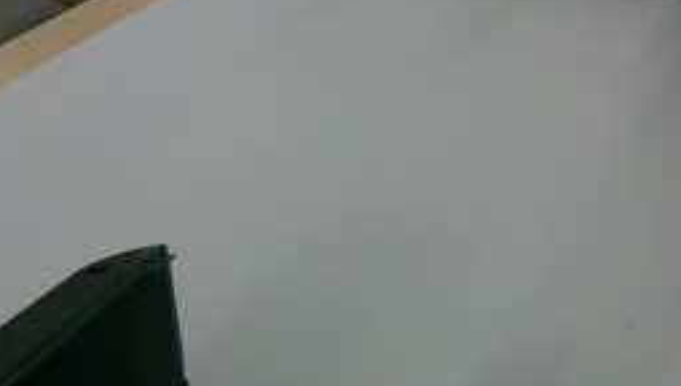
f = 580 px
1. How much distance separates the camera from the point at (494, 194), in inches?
Approx. 9.5in.
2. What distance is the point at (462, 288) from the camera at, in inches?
Approx. 8.3in.
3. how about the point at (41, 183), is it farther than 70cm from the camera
No.
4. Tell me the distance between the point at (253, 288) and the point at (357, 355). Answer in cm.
Approx. 5.2cm.
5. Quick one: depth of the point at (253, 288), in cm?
Approx. 22.8cm.
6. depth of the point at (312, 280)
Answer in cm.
Approx. 22.5cm.
